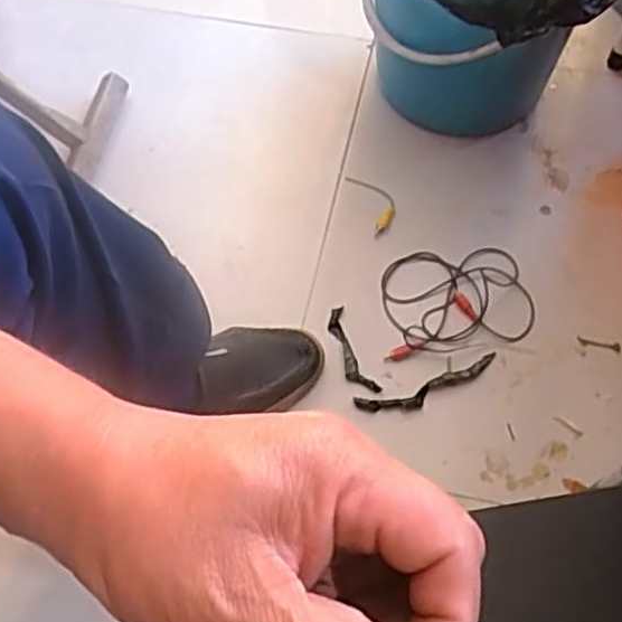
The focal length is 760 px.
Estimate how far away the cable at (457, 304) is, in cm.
82.0
